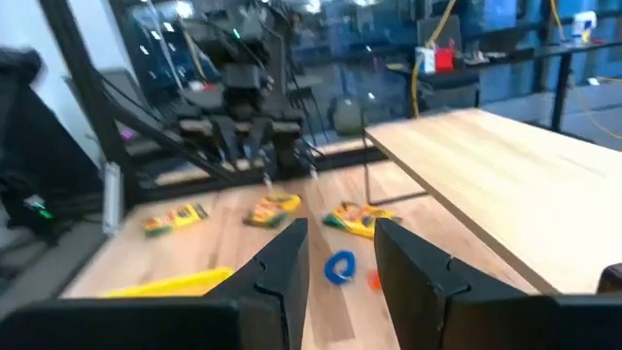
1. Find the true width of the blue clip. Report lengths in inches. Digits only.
1.6
